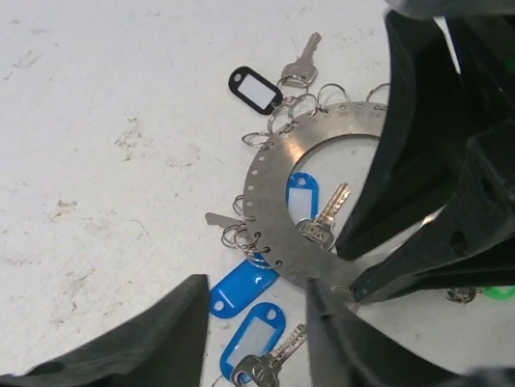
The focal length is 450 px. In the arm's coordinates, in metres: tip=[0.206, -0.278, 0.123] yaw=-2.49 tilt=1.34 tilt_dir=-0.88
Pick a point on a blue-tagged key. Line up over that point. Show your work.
Blue-tagged key: pixel (260, 331)
Going straight down, the gripper lands at: (293, 350)
Gap right in the image ≈ -0.019 m
Gap up in the image ≈ 0.010 m
Image right, in the arm's axes = (cos(yaw), sin(yaw)) = (cos(-2.49), sin(-2.49)) = (-0.795, -0.606)
Image up, in the arm's axes = (-sin(yaw), cos(yaw)) = (0.606, -0.795)
Move = gap right × image right + gap up × image up = -0.019 × (-0.795, -0.606) + 0.010 × (0.606, -0.795) = (0.021, 0.004) m
New position = tip + move = (0.206, -0.278) + (0.021, 0.004) = (0.227, -0.274) m
Distance to move = √(0.021² + 0.004²) = 0.021 m
Lined up before moving (within 0.02 m)? 0.021 ≥ 0.02, so no
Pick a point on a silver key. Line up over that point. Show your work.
Silver key: pixel (301, 72)
Going straight down, the gripper lands at: (293, 350)
Gap right in the image ≈ 0.007 m
Gap up in the image ≈ 0.199 m
Image right, in the arm's axes = (cos(yaw), sin(yaw)) = (cos(-2.49), sin(-2.49)) = (-0.795, -0.606)
Image up, in the arm's axes = (-sin(yaw), cos(yaw)) = (0.606, -0.795)
Move = gap right × image right + gap up × image up = 0.007 × (-0.795, -0.606) + 0.199 × (0.606, -0.795) = (0.115, -0.162) m
New position = tip + move = (0.206, -0.278) + (0.115, -0.162) = (0.321, -0.440) m
Distance to move = √(0.115² + (-0.162)²) = 0.199 m
Lined up before moving (within 0.02 m)? 0.199 ≥ 0.02, so no
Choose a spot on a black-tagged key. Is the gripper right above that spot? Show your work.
Black-tagged key: pixel (251, 87)
Going straight down, the gripper lands at: (293, 350)
Gap right in the image ≈ -0.030 m
Gap up in the image ≈ 0.189 m
Image right, in the arm's axes = (cos(yaw), sin(yaw)) = (cos(-2.49), sin(-2.49)) = (-0.795, -0.606)
Image up, in the arm's axes = (-sin(yaw), cos(yaw)) = (0.606, -0.795)
Move = gap right × image right + gap up × image up = -0.030 × (-0.795, -0.606) + 0.189 × (0.606, -0.795) = (0.138, -0.132) m
New position = tip + move = (0.206, -0.278) + (0.138, -0.132) = (0.344, -0.410) m
Distance to move = √(0.138² + (-0.132)²) = 0.191 m
Lined up (within 0.02 m)? 0.191 ≥ 0.02, so no
